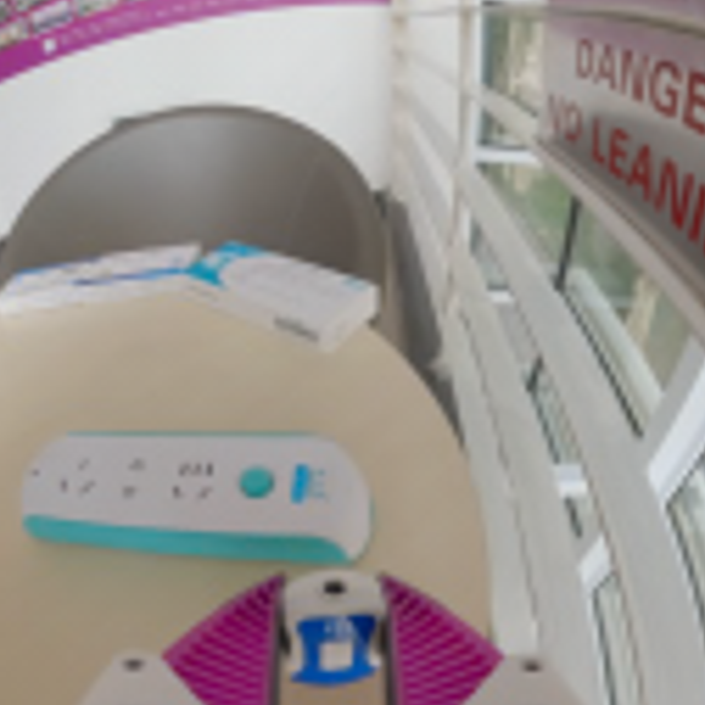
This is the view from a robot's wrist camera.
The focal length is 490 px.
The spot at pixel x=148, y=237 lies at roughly 38.4 in from the camera.
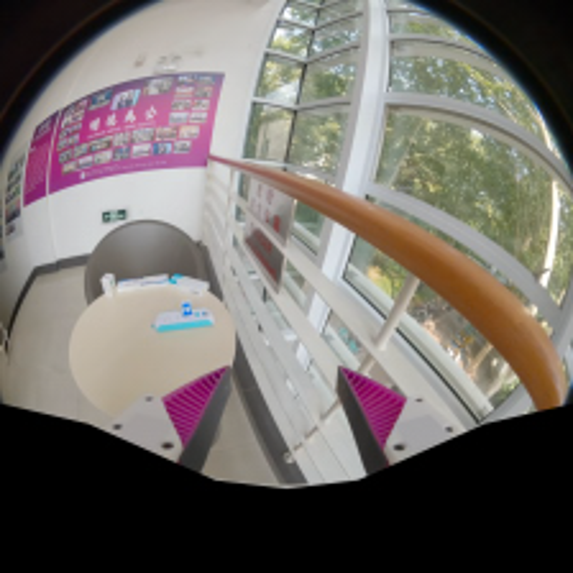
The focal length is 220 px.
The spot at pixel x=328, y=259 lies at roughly 71.8 in from the camera.
